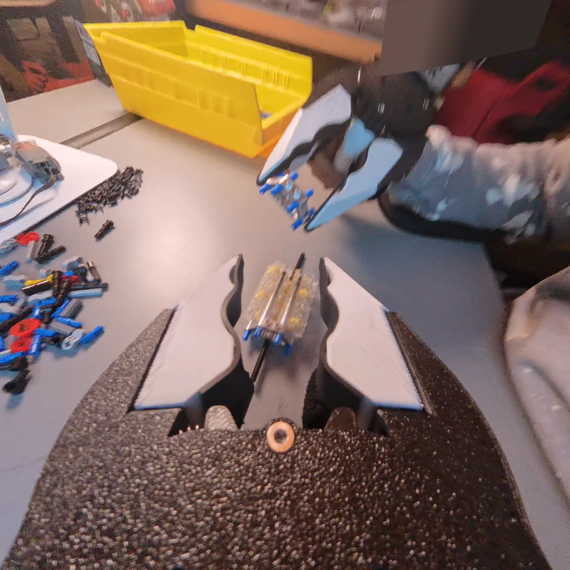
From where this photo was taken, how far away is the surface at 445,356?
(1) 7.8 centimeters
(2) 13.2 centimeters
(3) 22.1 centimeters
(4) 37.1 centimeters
3
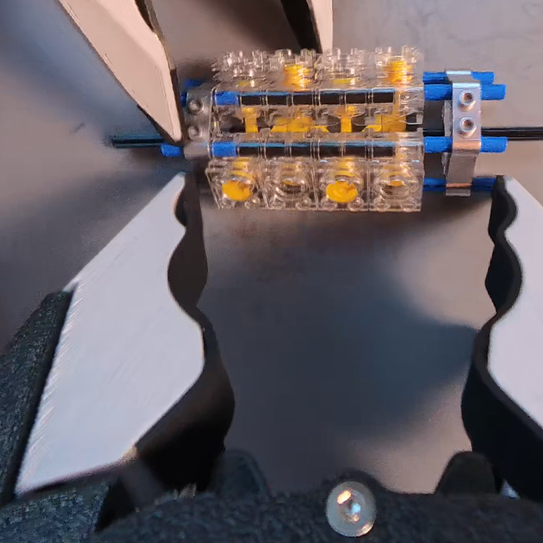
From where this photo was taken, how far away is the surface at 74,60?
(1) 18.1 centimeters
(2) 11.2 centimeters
1
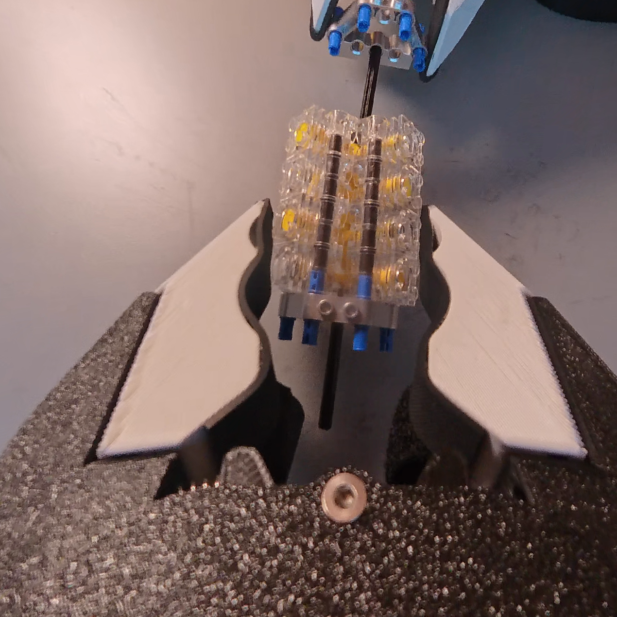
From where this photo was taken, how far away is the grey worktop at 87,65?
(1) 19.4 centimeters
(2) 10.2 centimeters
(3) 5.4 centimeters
1
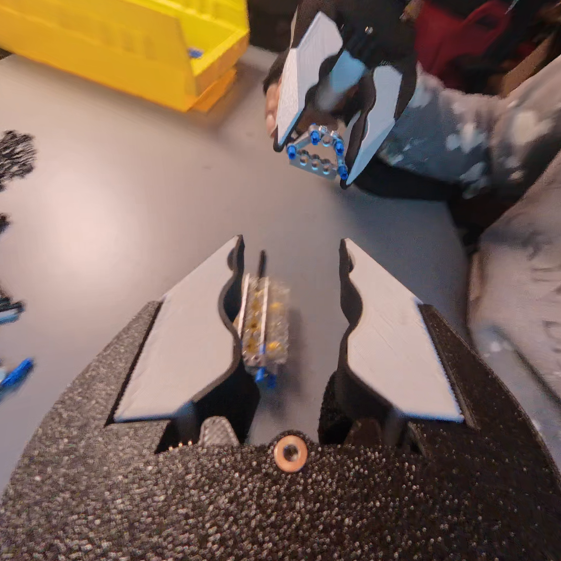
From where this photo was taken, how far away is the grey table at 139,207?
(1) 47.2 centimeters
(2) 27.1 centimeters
2
